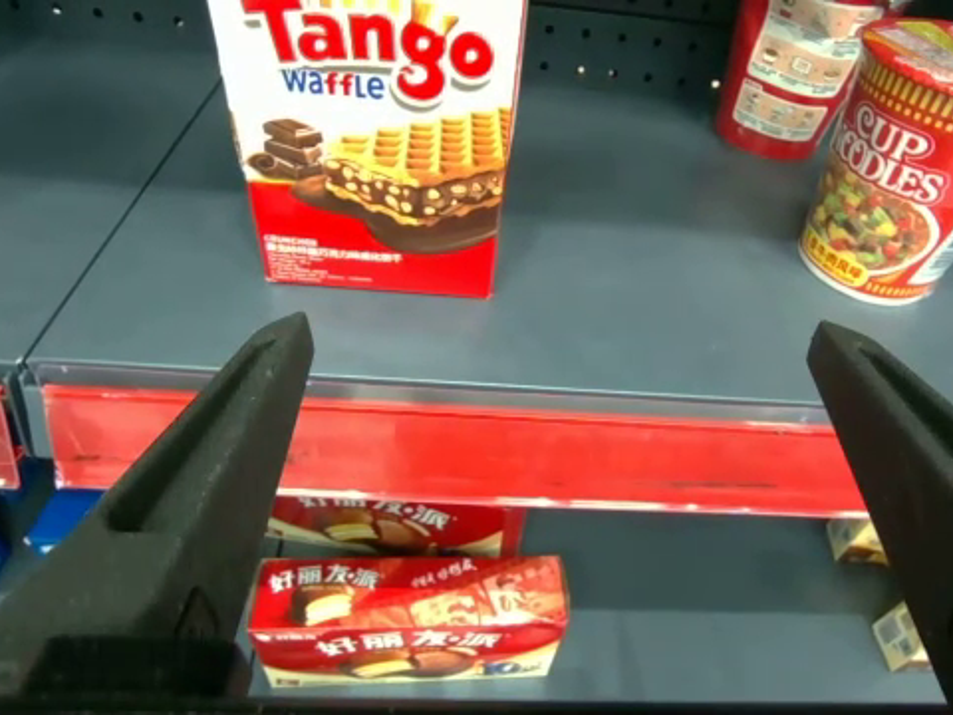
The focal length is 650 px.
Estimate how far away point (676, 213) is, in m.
0.371
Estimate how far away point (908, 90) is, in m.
0.260
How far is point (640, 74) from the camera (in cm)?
49.9
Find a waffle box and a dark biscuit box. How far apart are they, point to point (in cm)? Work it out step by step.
Waffle box: pixel (370, 80), depth: about 23.2 cm
Dark biscuit box: pixel (356, 525), depth: about 59.4 cm
Difference across the image: about 27.2 cm
Depth difference = 59.4 - 23.2 = 36.2 cm
Total distance = sqrt(difference across the image^2 + depth difference^2) = sqrt(27.2^2 + 36.2^2) = 45.3 cm
